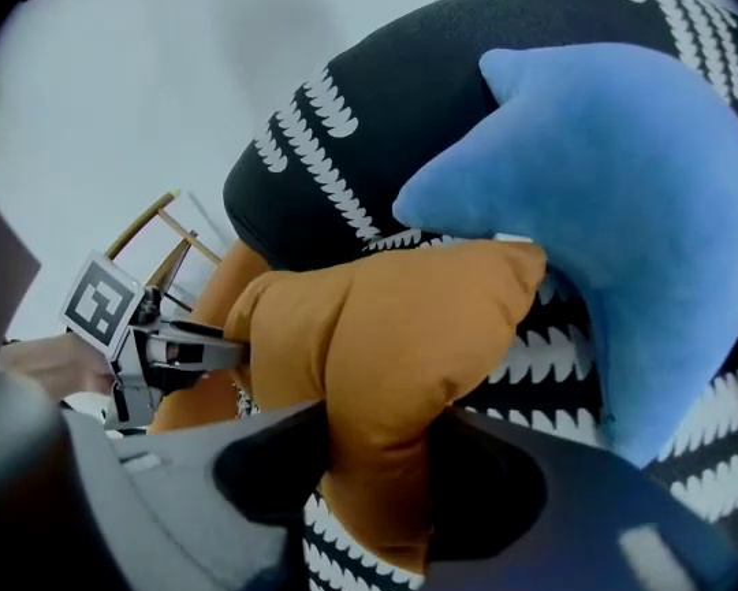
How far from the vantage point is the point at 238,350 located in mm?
177

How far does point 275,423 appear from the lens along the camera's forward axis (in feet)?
0.210

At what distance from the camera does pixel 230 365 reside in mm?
166

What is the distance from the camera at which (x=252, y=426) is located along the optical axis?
5.9 centimetres

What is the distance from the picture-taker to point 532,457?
3.8cm

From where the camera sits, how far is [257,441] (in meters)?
0.052
